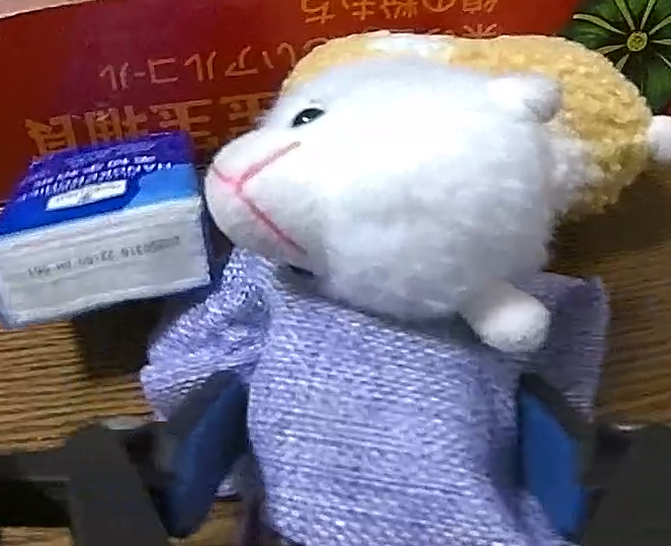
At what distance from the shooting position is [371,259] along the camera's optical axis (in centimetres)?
12.4

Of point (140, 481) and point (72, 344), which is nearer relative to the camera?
point (140, 481)

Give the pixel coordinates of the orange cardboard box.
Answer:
(262,98)

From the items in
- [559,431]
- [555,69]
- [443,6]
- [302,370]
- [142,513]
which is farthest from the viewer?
[443,6]

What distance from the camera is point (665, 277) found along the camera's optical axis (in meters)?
0.20

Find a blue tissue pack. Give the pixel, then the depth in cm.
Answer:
[102,231], 16.4 cm

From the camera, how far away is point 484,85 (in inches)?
5.11

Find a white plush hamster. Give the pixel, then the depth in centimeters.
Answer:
(414, 187), 11.9 centimeters

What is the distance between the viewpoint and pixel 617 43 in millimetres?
224

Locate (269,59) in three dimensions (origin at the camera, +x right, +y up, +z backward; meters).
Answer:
(-0.020, 0.063, -0.218)

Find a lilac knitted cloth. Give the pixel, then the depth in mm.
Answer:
(384, 431), 126 mm

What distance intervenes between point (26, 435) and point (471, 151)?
0.426 ft

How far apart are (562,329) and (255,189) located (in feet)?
0.25

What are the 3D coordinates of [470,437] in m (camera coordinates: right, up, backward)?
(0.022, -0.028, -0.125)

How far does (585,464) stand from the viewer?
97 millimetres

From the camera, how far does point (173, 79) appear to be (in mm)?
219

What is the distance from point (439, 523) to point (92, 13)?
0.540ft

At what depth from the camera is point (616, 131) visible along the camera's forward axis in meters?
0.18

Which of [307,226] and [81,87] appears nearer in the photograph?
[307,226]

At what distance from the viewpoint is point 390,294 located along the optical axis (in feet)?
0.42

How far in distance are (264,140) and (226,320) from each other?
4.0cm
